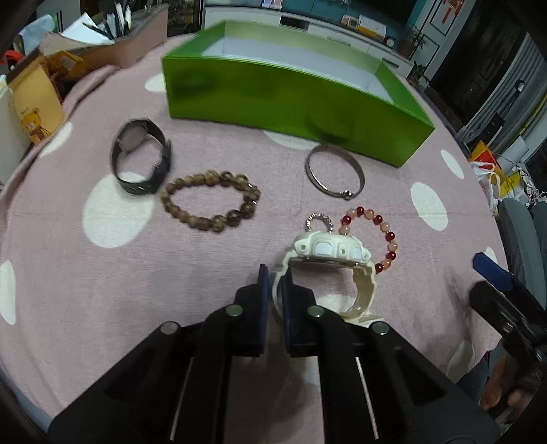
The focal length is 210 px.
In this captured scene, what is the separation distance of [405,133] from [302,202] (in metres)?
0.14

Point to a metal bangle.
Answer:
(335, 171)

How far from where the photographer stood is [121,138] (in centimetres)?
14.0

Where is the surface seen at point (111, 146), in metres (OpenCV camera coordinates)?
(-0.166, -0.072, 0.160)

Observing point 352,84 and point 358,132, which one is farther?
point 352,84

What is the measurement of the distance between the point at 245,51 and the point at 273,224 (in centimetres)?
31.2

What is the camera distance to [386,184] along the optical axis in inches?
7.98

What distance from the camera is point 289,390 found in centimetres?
10.3

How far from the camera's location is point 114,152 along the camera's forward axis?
0.14 meters

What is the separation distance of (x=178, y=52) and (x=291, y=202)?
18.8 centimetres

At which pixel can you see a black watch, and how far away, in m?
(141, 157), 0.160 m

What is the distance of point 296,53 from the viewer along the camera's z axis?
0.893 ft

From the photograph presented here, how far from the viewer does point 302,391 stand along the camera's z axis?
103mm

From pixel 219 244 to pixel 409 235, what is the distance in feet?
0.58

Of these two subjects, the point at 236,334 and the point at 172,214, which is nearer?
the point at 236,334

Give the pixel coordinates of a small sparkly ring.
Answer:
(319, 222)

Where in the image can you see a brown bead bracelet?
(210,200)

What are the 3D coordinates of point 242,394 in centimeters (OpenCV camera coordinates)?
(-1.9, 11.3, 9.7)

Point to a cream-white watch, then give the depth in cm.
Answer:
(328, 253), 11.2 cm

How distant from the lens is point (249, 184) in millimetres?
161

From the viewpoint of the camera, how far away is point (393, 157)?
0.681ft

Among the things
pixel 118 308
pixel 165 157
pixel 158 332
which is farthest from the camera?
pixel 165 157

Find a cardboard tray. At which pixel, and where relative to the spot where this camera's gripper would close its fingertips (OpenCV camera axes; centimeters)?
[296,99], offset (2.1, -13.8, 3.4)
